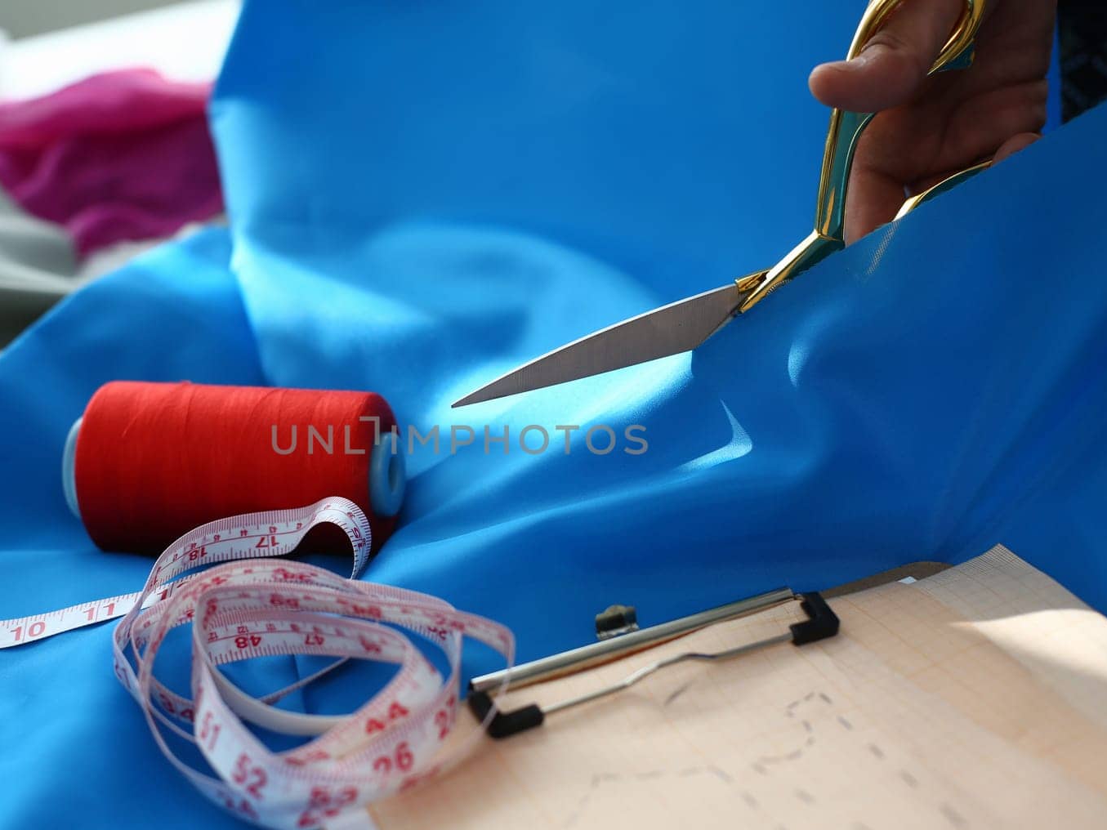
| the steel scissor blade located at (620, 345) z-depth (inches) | 21.1 |
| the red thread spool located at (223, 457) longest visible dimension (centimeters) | 11.5 |
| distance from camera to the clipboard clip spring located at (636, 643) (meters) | 0.490 |
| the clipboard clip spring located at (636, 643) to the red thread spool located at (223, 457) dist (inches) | 6.3 |
